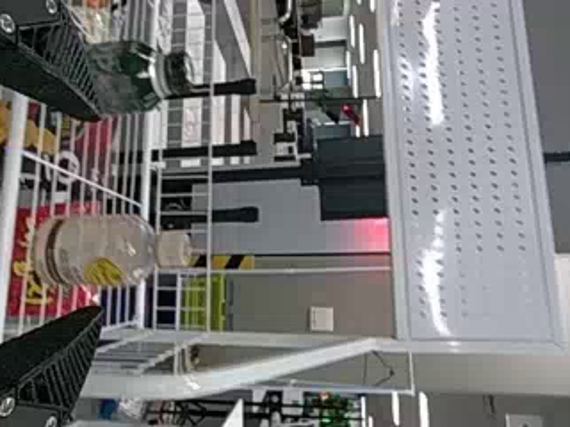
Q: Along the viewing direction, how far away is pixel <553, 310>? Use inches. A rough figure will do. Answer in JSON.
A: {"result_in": 19}
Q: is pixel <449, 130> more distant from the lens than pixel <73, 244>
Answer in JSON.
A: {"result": true}
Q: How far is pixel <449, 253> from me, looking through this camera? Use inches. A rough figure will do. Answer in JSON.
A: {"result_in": 20}
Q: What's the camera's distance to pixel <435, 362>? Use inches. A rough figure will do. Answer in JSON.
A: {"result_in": 80}
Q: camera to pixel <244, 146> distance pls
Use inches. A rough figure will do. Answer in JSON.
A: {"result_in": 71}
